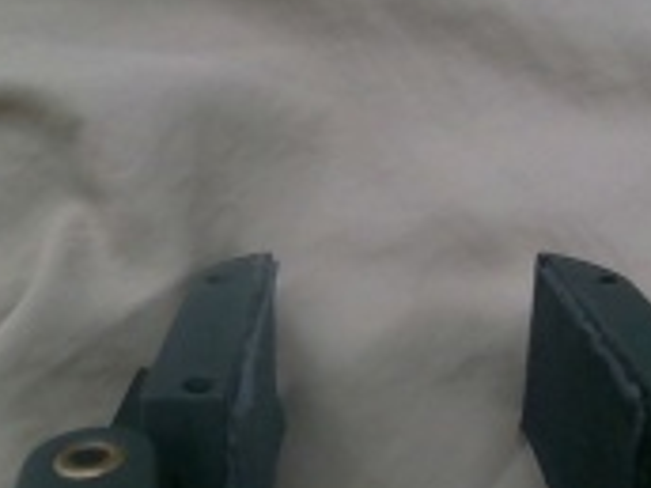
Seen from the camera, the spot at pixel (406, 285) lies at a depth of 105 millimetres.
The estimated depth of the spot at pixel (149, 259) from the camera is 99 millimetres.
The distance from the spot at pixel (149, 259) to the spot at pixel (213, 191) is 14 millimetres.
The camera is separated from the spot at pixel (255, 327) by 85 millimetres.
